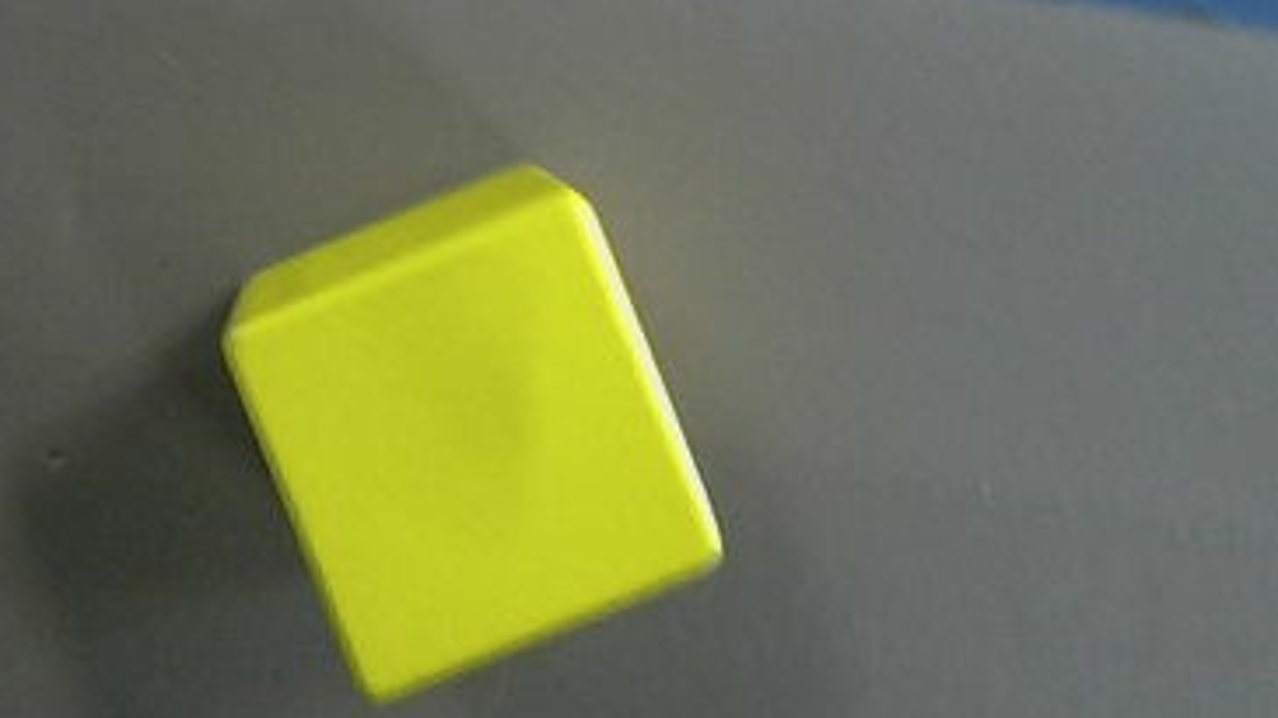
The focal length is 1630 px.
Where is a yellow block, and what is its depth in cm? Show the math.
Location: (449, 387)
Opposite edges: (288, 500), (648, 354)
Size in pixels = sqrt((648 - 288)^2 + (500 - 354)^2) = 388 px
Real size: about 4.8 cm
Distance from the camera = focal length * real size / size in pixels = 1630 * 4.8 / 388 = 20.2 cm
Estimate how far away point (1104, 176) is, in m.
0.26
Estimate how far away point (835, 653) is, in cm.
25.8
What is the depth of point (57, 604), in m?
0.25
